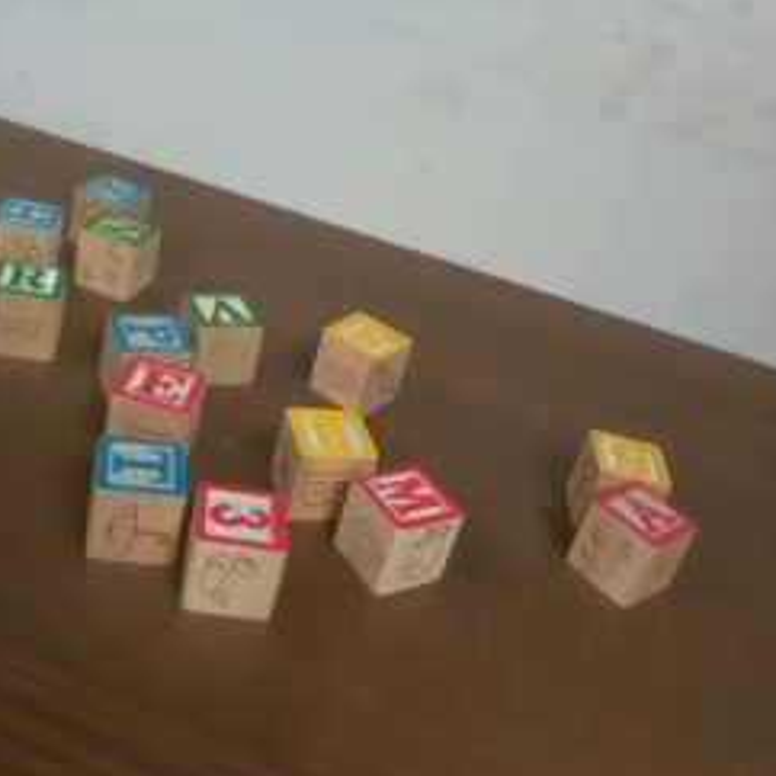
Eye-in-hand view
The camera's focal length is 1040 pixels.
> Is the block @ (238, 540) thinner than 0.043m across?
yes
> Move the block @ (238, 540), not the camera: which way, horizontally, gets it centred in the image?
right
